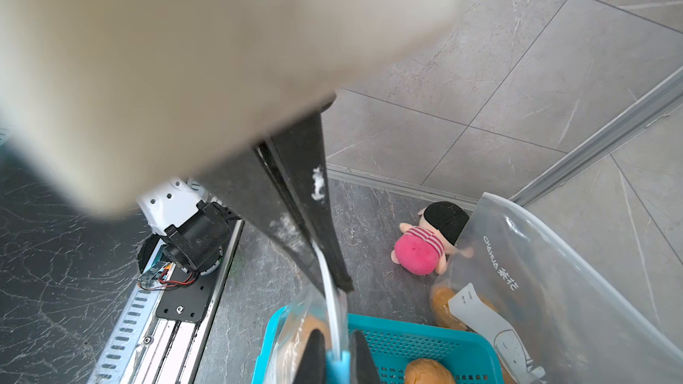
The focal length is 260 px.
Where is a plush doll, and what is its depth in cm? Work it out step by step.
Position in the image: (424, 245)
Opposite edges: (411, 271), (443, 201)
Span in the image = sqrt((443 - 411)^2 + (271 - 201)^2) = 77 px
Real span: about 16.2 cm
Depth = focal length * real span / span in the image = 260 * 16.2 / 77 = 54.7 cm
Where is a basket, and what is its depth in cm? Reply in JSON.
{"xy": [401, 342], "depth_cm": 41.7}
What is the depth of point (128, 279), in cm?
42.8
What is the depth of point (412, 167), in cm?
70.9
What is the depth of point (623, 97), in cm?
51.0
